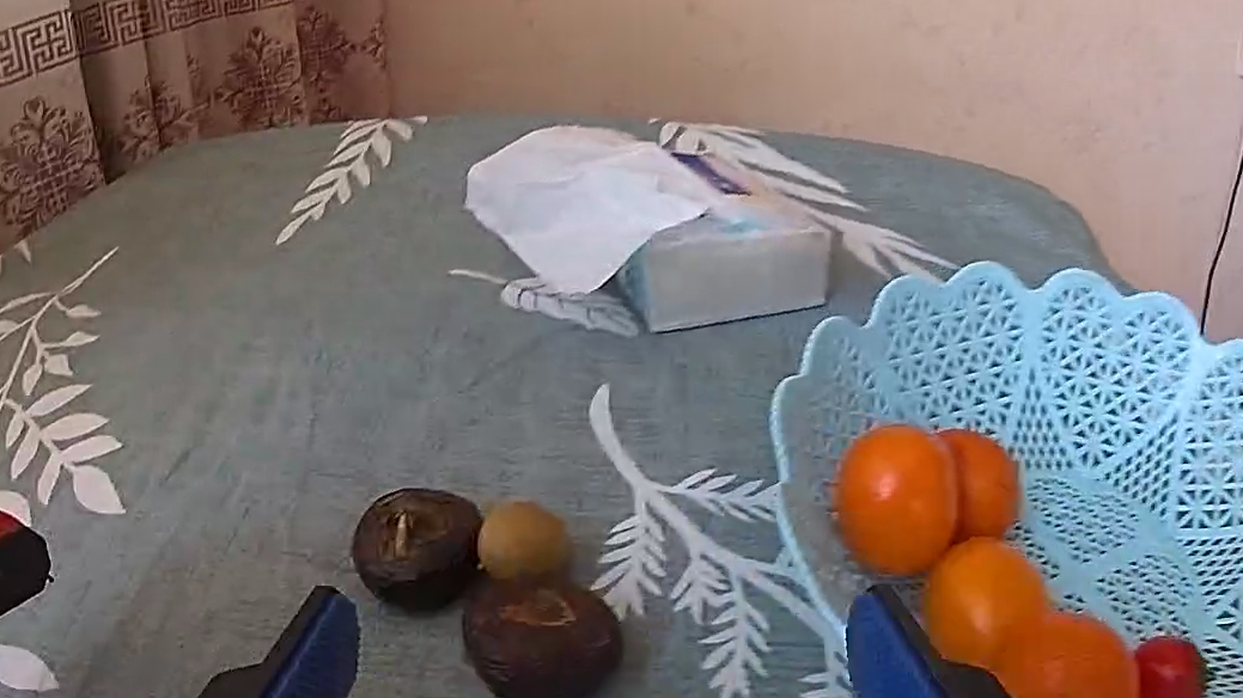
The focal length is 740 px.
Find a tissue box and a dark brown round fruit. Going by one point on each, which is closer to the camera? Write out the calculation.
Tissue box: pixel (747, 258), depth ~ 31.3 cm
Dark brown round fruit: pixel (414, 545), depth ~ 20.1 cm
Comparison: 20.1 < 31.3
Closer: dark brown round fruit
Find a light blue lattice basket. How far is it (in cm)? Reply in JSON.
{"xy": [1192, 502], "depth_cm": 20.3}
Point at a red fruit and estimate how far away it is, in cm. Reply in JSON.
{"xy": [1173, 674], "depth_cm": 14.0}
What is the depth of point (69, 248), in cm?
42.7
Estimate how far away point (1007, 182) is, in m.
0.44
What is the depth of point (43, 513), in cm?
23.1
